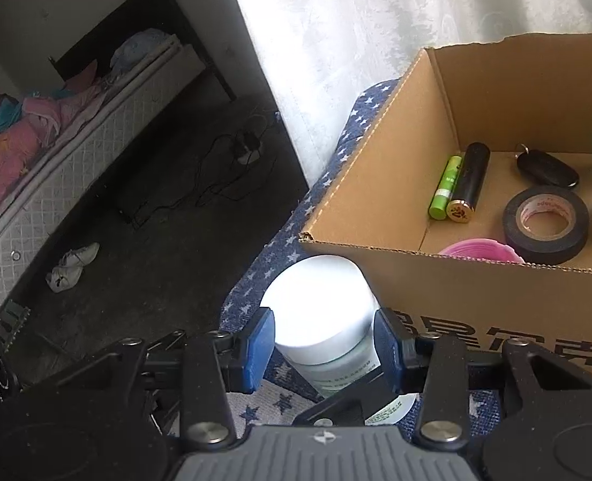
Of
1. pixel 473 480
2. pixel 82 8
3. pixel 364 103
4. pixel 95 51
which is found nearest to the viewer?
pixel 473 480

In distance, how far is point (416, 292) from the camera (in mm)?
177

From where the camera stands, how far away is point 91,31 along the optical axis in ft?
7.291

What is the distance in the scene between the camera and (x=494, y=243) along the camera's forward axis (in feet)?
0.780

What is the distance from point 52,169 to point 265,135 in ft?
3.187

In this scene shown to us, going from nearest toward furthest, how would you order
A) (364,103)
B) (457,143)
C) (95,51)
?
(457,143) → (364,103) → (95,51)

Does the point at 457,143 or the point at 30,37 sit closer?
the point at 457,143

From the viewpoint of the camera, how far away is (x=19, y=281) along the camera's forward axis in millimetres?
1412

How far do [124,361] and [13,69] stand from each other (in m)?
4.290

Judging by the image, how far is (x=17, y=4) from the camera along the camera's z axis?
226.4cm

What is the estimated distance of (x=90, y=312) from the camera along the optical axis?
1.462 m

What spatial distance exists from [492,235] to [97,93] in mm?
2301

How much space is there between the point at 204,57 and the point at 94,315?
4.862 feet

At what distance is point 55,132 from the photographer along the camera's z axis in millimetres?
1782

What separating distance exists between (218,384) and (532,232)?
255mm

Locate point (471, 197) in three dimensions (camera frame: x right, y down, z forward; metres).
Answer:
(0.134, -0.032, 0.286)

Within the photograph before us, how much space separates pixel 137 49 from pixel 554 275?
7.534 feet

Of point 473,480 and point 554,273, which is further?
point 554,273

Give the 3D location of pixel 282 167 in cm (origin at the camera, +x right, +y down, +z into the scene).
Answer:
(-5.2, -26.7, 145.4)

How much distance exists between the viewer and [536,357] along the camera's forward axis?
0.074m

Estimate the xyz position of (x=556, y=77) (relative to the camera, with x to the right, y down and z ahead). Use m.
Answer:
(0.199, -0.124, 0.242)

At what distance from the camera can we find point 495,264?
13.4cm

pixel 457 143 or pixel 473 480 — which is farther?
pixel 457 143
